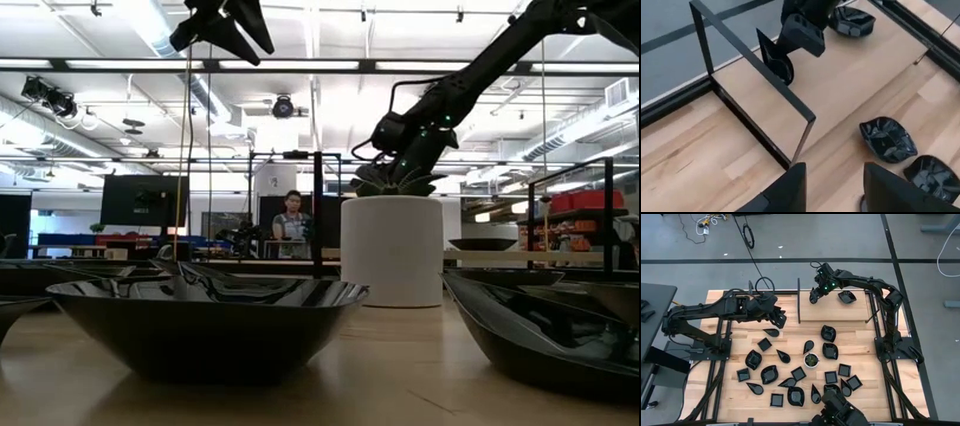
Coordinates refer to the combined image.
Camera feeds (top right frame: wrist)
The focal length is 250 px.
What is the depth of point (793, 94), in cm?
24.8
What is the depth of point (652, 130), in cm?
38.7
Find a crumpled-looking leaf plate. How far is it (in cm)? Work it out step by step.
Position in the image: (888, 139)
Edge pixels: (877, 117), (899, 162)
Size in pixels = sqrt((899 - 877)^2 + (162 - 117)^2) = 50 px
True size ≈ 8.7 cm
Depth = focal length * true size / size in pixels = 250 * 8.7 / 50 = 43.5 cm
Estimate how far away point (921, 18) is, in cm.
65.6
